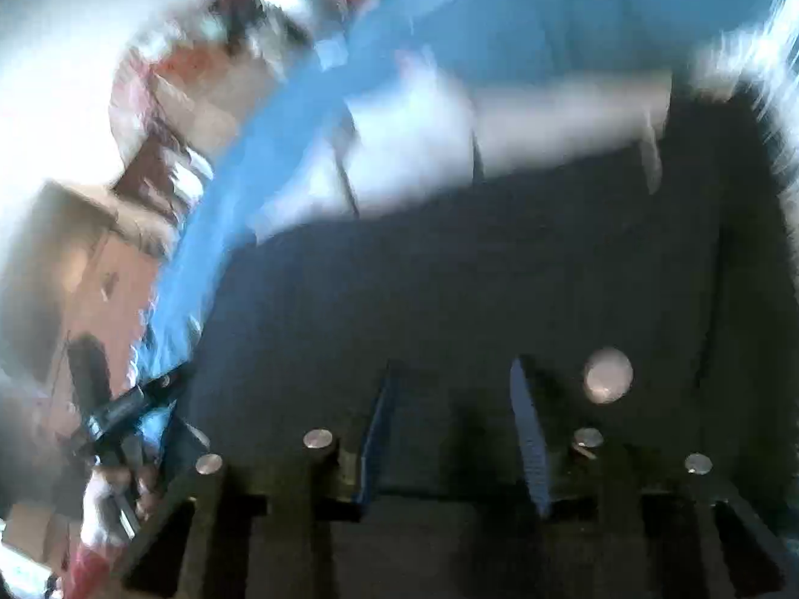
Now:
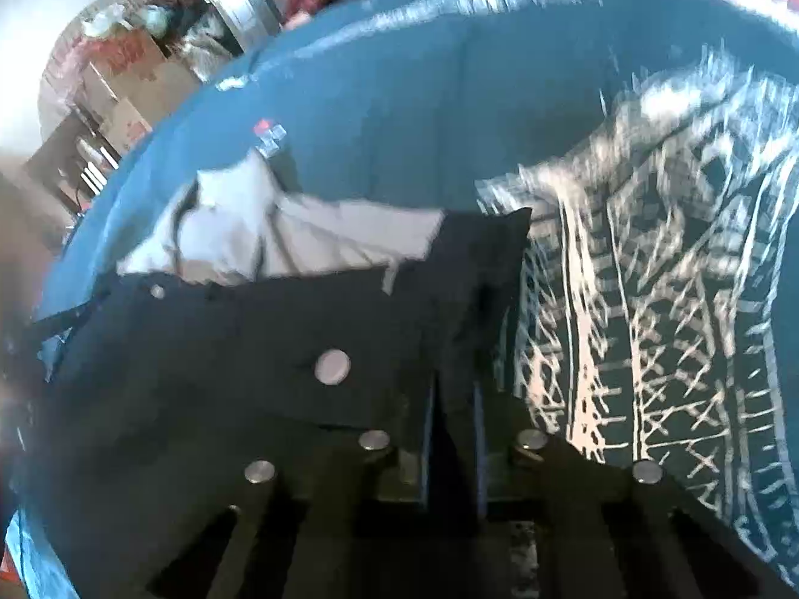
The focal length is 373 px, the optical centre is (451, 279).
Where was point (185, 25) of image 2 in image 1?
[247, 29]
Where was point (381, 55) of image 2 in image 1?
out of view
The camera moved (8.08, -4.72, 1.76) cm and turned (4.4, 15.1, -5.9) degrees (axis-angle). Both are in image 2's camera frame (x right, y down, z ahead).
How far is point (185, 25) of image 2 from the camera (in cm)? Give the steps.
Match in image 1: (247, 29)
Lens distortion: too large to triangulate
Estimated depth ≈ 130.0 cm
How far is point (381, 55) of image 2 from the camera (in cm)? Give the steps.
Match in image 1: out of view, so can't triangulate
Estimated depth ≈ 34.6 cm
